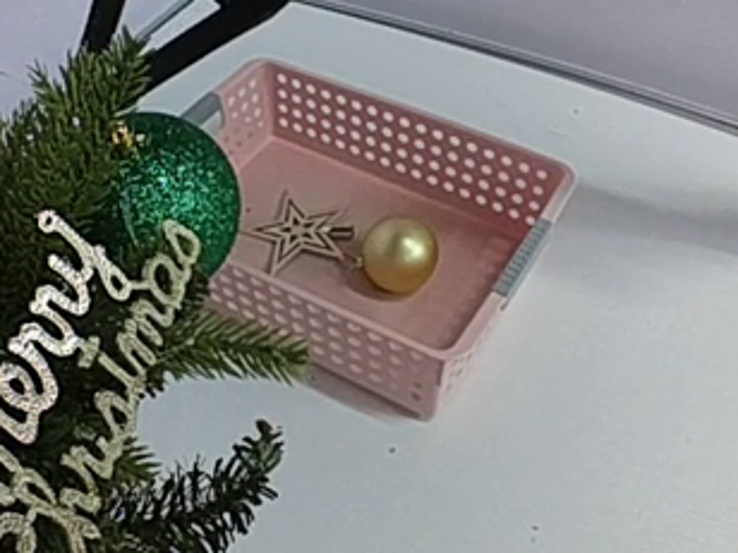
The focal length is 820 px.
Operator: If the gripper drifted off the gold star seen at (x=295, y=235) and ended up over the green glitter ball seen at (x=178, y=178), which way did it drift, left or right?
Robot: Left
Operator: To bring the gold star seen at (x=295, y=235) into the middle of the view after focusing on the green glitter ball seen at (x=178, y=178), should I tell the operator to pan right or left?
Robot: Right
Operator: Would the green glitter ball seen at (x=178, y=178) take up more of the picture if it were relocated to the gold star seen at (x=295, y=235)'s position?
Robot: No
